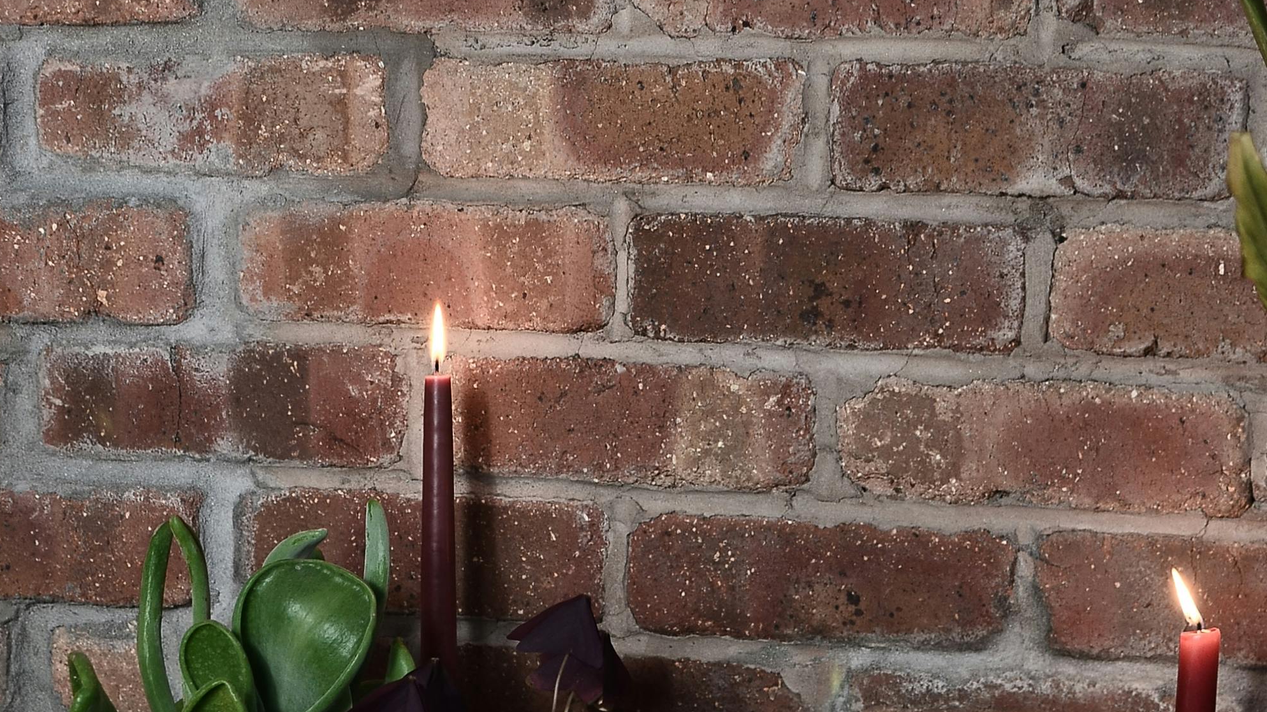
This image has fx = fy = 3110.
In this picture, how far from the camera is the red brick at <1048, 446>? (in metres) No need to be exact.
1.58m.
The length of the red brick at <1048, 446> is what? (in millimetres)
206mm.
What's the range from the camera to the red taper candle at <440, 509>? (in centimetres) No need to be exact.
154cm.
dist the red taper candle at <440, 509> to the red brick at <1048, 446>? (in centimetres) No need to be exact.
31cm.
